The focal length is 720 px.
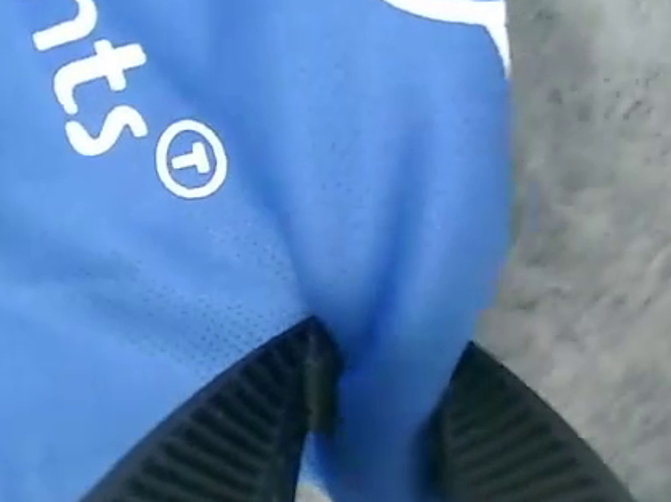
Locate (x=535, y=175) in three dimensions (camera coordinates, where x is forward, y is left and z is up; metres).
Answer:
(0.149, -0.042, 0.016)

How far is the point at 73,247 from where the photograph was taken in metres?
0.138

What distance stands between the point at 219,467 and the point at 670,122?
0.374 feet

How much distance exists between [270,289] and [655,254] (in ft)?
0.282

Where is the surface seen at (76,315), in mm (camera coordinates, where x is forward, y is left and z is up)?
(141, 48, -12)

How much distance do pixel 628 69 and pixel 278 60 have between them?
0.075m

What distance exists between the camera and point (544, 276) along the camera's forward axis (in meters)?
0.156

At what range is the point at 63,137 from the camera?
133 mm

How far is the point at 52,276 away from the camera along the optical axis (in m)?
0.140

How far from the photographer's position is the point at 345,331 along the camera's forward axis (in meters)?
0.126

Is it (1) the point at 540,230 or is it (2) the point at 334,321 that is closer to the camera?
(2) the point at 334,321

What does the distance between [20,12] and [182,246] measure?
48 mm

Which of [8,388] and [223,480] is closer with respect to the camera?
[223,480]

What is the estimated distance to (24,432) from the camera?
0.149 m

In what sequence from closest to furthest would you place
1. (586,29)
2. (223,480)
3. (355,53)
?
1. (223,480)
2. (355,53)
3. (586,29)

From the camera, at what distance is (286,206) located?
0.414ft

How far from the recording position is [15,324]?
14.3 cm
